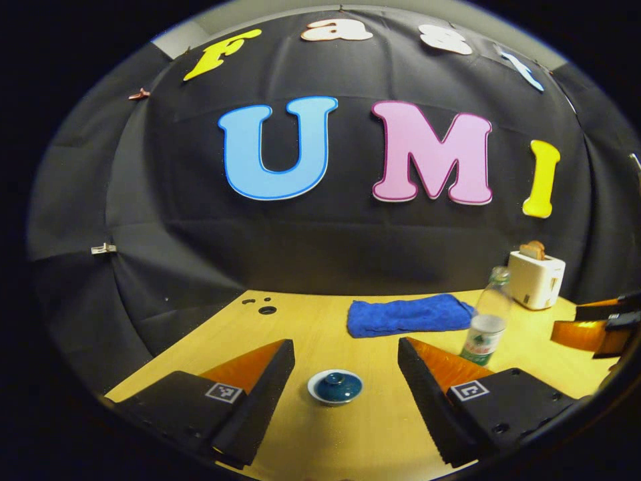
Taking depth into account, the teacup at pixel (335, 387) and the folded blue towel at pixel (408, 314) are 32.6cm apart.
Taking depth into account, point (197, 153) and point (171, 297) are 57.9cm apart.
Taking depth into account, point (272, 230) and point (222, 168) are 25.9cm apart.
